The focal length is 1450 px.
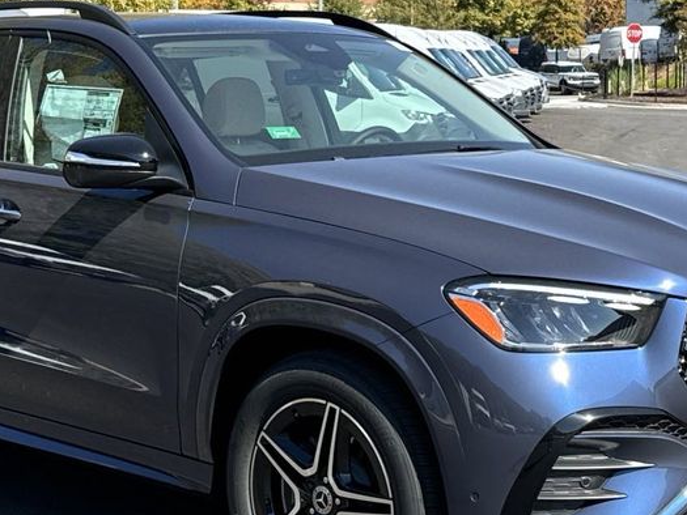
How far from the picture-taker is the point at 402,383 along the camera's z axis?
3845mm

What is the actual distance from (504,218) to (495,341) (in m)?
0.44

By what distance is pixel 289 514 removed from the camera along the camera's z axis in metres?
4.18

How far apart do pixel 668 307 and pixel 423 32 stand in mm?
25157

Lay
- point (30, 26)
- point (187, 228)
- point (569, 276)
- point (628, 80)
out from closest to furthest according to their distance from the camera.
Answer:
point (569, 276)
point (187, 228)
point (30, 26)
point (628, 80)

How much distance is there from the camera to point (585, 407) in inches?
142

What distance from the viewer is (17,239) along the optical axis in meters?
4.84

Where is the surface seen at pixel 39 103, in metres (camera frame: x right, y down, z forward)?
(-1.07, -0.54, 5.09)

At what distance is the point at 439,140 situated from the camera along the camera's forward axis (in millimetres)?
5040

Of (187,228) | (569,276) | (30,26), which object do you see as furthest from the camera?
(30,26)

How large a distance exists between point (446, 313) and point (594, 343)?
38 centimetres

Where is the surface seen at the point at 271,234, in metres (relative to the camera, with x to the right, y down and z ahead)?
(-0.21, -0.07, 4.15)

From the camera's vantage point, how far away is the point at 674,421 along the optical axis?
370 centimetres

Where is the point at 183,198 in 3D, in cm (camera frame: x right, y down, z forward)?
(-49, -18, 442)

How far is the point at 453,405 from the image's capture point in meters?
3.69

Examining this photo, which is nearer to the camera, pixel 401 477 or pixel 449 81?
pixel 401 477

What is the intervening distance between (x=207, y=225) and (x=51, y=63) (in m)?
1.14

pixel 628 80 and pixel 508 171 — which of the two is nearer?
pixel 508 171

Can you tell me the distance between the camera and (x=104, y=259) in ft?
14.9

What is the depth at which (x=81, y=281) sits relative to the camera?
462cm

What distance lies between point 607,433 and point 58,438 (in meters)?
2.01

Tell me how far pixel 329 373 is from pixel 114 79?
145 cm

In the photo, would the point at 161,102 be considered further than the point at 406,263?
Yes
